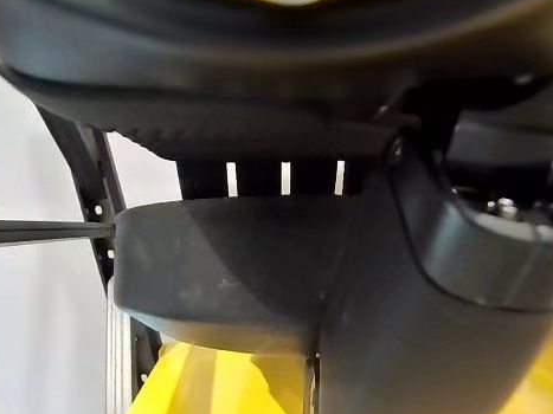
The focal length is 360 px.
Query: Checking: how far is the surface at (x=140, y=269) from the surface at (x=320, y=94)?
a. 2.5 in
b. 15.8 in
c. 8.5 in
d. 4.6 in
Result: a. 2.5 in
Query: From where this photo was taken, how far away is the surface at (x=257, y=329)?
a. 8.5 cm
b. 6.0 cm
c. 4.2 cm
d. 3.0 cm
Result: a. 8.5 cm
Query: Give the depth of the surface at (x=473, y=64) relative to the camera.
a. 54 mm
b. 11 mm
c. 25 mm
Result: a. 54 mm
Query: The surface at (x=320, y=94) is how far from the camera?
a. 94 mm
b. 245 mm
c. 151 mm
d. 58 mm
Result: d. 58 mm
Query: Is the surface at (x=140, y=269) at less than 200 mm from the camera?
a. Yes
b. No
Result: a. Yes
